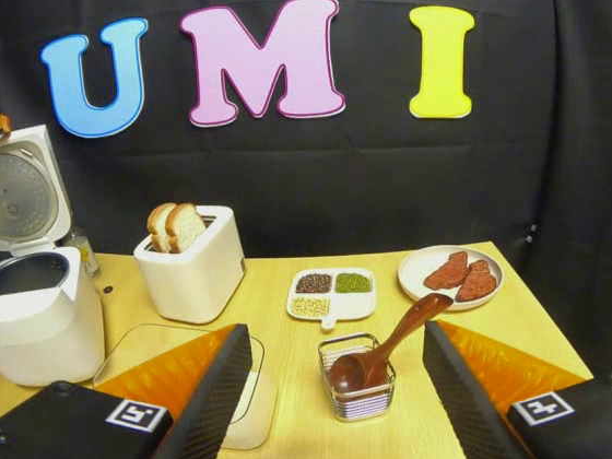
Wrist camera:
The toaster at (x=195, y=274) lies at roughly 54.2 cm from the camera.
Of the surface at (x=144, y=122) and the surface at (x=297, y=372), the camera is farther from the surface at (x=144, y=122).
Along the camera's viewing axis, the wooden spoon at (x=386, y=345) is 36.1 cm out.
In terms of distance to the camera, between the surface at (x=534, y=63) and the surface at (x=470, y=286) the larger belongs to the surface at (x=534, y=63).
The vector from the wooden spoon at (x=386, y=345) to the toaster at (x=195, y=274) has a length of 32.3 cm.
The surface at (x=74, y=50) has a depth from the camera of 61.7 cm.
